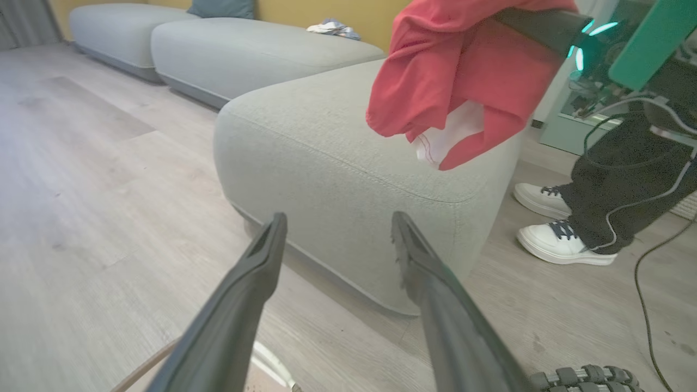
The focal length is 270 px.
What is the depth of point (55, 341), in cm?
45.6
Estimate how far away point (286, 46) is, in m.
1.00
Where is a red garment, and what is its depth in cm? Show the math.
Pixel: (460, 59)
Edges: (390, 46), (542, 96)
Size in pixels = sqrt((542 - 390)**2 + (96 - 46)**2) = 160 px
Real size ~ 11.7 cm
Distance from the camera = focal length * real size / size in pixels = 270 * 11.7 / 160 = 19.7 cm
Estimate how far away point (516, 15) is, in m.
0.17
